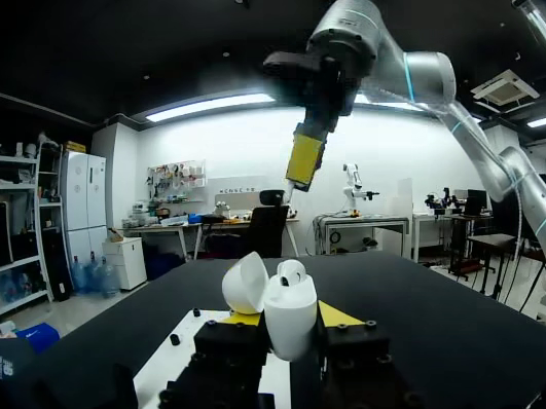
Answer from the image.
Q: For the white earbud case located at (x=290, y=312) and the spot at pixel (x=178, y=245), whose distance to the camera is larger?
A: The spot at pixel (x=178, y=245) sits farther back.
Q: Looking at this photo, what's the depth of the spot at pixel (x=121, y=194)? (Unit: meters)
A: 3.01 metres from the camera.
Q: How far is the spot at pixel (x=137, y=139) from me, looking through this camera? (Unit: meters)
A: 3.44 metres.
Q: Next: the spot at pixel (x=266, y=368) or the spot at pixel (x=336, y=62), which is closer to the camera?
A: The spot at pixel (x=336, y=62).
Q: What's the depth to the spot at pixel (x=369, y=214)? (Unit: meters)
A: Approximately 2.80 metres.
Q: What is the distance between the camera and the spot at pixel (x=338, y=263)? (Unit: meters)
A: It's about 0.56 metres away.
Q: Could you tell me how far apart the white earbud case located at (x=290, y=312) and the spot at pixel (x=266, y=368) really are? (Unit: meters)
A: About 0.14 metres.
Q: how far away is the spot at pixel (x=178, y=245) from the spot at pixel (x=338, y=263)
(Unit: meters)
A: It's about 2.95 metres.
